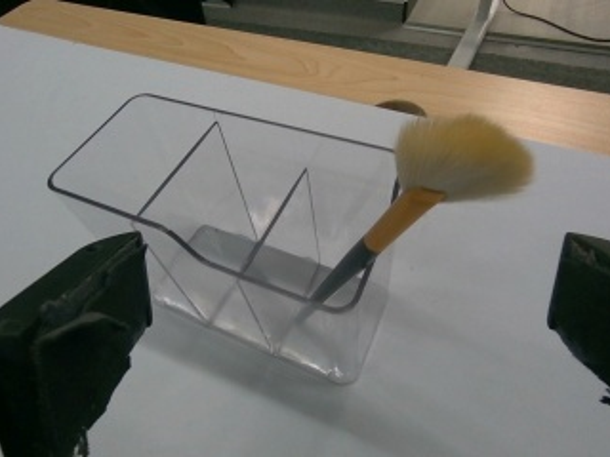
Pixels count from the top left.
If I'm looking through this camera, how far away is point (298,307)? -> The camera is 14.1 centimeters from point (298,307).
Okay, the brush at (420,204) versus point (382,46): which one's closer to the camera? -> It looks like the brush at (420,204) is nearer.
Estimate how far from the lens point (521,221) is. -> Approximately 24.8 centimeters.
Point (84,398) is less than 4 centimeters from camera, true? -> no
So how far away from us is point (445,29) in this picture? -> The depth is 158.6 centimeters.
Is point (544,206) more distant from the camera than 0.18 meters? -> yes
